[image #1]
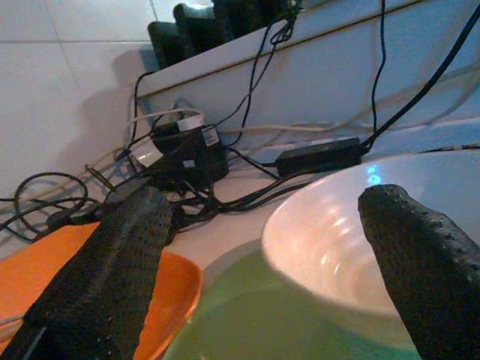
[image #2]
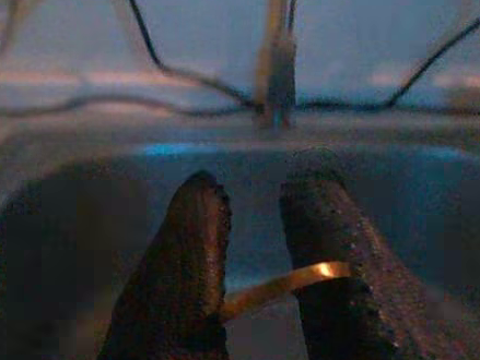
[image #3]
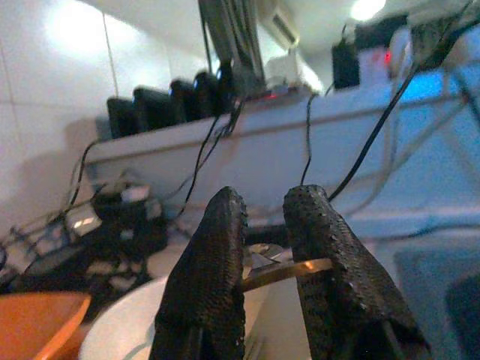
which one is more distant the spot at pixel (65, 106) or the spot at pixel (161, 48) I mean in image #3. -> spot at pixel (161, 48)
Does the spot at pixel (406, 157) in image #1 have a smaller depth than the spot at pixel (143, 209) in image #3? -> yes
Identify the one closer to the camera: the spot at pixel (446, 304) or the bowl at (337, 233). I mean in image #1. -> spot at pixel (446, 304)
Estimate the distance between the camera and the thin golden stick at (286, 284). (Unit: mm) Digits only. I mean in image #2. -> 69
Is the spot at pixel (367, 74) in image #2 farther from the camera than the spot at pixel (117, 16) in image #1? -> no
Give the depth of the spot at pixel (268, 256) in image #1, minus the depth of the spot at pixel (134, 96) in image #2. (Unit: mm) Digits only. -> -300
